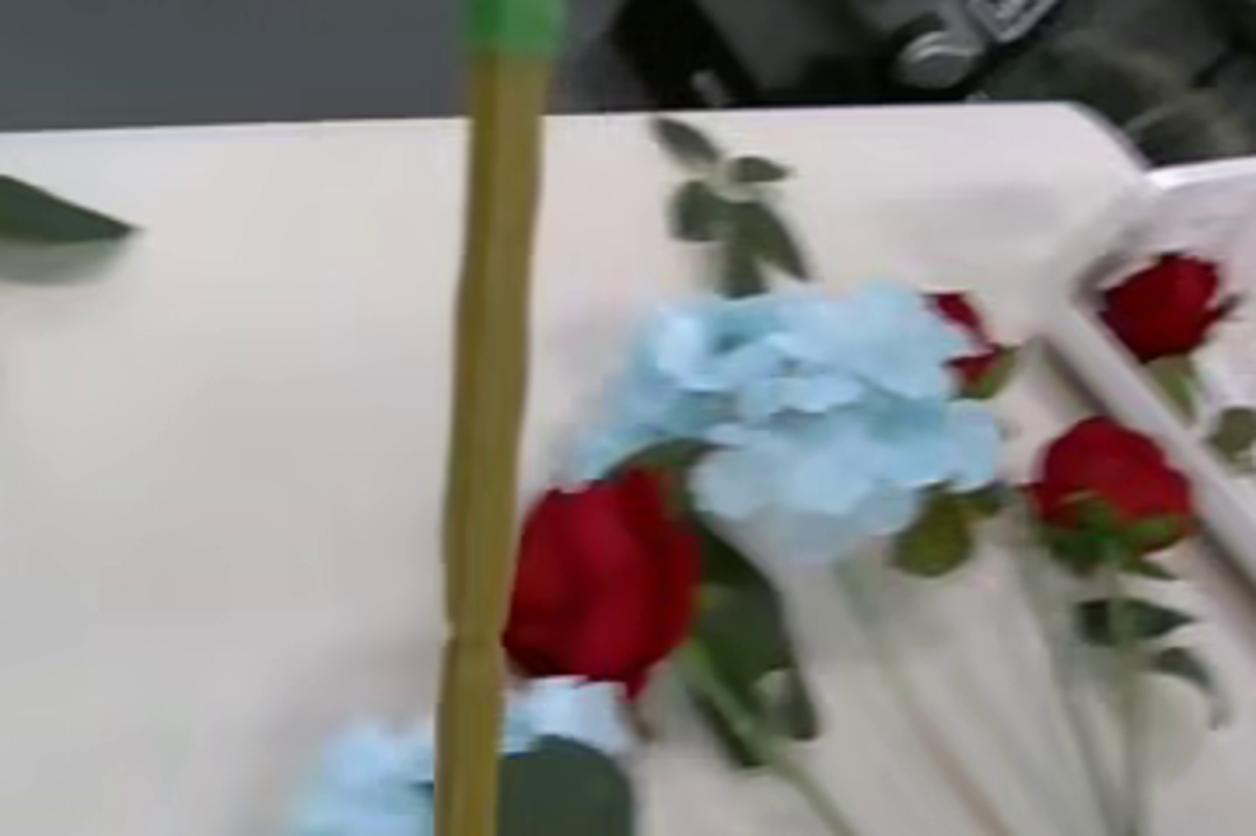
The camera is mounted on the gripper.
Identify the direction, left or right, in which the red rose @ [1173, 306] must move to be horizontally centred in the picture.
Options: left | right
left
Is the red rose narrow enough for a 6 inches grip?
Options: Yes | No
Yes
